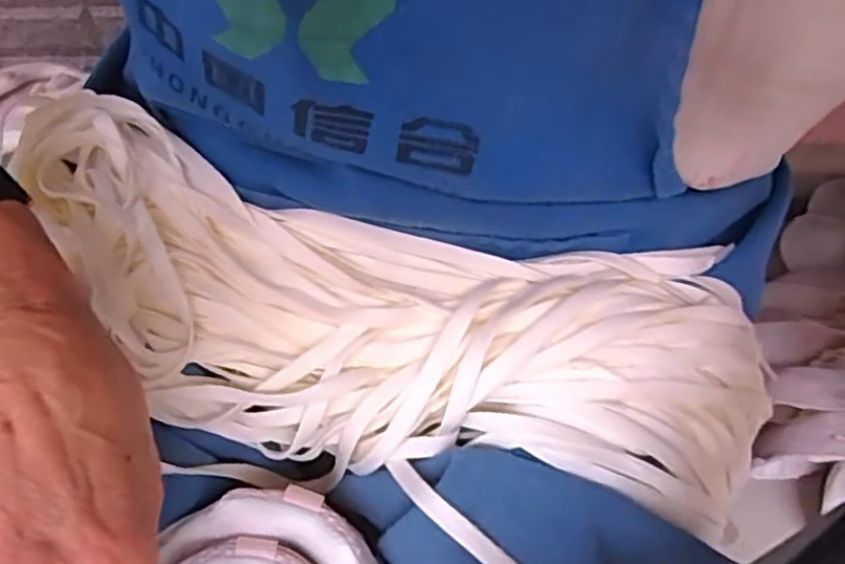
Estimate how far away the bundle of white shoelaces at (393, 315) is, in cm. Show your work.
Edges: (44, 228), (769, 407)
Real size: about 32.7 cm
Apparent size = sqrt((769 - 44)^2 + (407 - 228)^2) = 747 px
Focal length: about 700 px
Distance = focal length * real size / apparent size = 700 * 32.7 / 747 = 30.6 cm
